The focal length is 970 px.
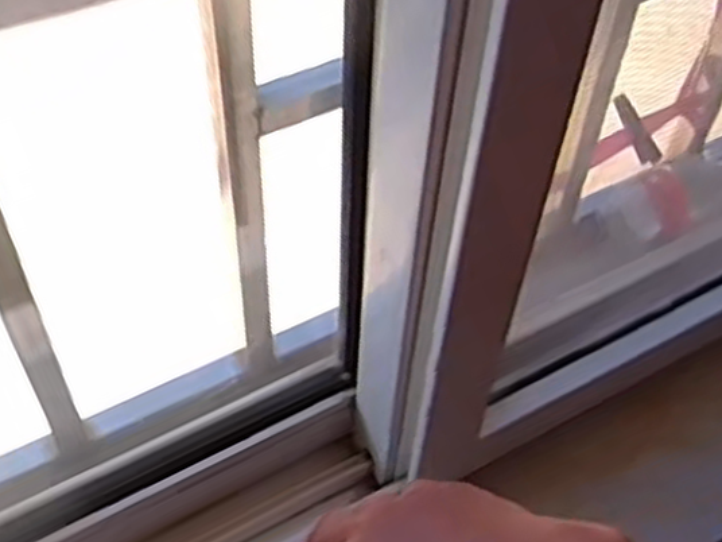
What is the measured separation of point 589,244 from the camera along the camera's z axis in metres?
0.899

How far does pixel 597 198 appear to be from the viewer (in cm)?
95.2

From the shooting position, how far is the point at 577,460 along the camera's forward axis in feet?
2.490

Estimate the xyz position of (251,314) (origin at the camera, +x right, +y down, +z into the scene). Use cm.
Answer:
(-8.5, 3.4, 76.6)

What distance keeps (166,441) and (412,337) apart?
0.812 feet

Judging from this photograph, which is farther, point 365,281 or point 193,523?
point 193,523

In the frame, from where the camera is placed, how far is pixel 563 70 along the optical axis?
1.399 ft

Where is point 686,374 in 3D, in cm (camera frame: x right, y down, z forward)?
(27.3, 8.6, 80.2)

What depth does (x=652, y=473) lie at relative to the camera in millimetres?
759

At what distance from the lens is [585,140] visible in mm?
833

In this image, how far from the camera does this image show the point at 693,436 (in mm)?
780

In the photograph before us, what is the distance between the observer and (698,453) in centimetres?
77.0

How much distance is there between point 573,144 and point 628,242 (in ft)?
0.548

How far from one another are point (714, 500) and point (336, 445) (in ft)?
0.970

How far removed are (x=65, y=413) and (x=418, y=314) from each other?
312mm

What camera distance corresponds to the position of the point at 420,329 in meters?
0.547

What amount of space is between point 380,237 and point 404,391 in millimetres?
117

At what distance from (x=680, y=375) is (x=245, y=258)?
376 mm

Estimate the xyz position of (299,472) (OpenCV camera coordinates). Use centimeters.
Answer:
(-4.6, 15.6, 75.4)
